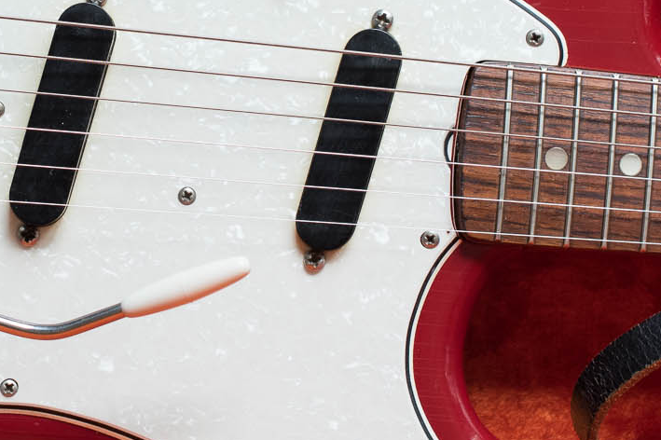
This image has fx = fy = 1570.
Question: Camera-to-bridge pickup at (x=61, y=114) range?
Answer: Around 48.2 cm

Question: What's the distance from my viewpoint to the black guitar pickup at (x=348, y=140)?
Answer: Around 48.6 cm

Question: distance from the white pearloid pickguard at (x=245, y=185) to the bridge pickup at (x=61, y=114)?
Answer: Around 6.1 cm

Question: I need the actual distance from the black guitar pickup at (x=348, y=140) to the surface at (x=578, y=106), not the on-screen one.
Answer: Around 7.3 cm

